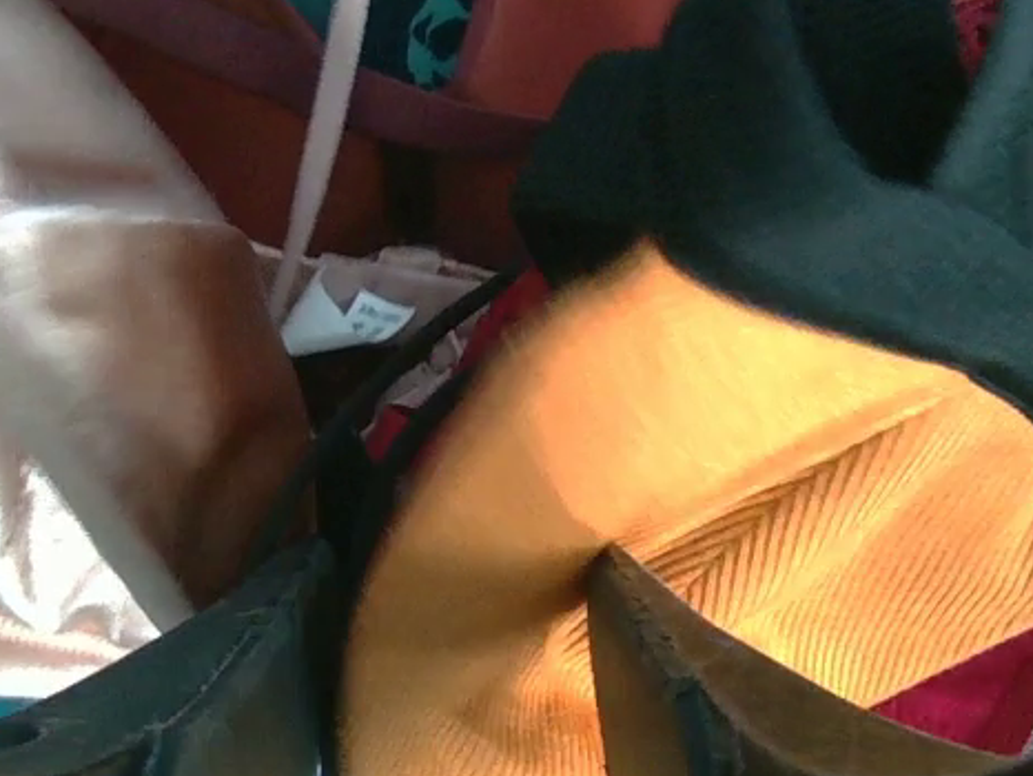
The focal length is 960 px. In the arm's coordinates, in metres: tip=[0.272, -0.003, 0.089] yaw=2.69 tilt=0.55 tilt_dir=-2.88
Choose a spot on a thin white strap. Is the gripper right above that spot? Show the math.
Thin white strap: pixel (329, 87)
Spot straight below the gripper: (457, 555)
Offset right in the image ≈ -0.004 m
Offset up in the image ≈ 0.063 m
Image right, in the arm's axes = (cos(yaw), sin(yaw)) = (cos(2.69), sin(2.69)) = (-0.900, 0.436)
Image up, in the arm's axes = (-sin(yaw), cos(yaw)) = (-0.436, -0.900)
Move = offset right × image right + offset up × image up = -0.004 × (-0.900, 0.436) + 0.063 × (-0.436, -0.900) = (-0.024, -0.058) m
Goal = tip + move = (0.272, -0.003) + (-0.024, -0.058) = (0.248, -0.061) m
Length of the move = √((-0.024)² + (-0.058)²) = 0.063 m
Lined up (within 0.02 m)? 0.063 ≥ 0.02, so no
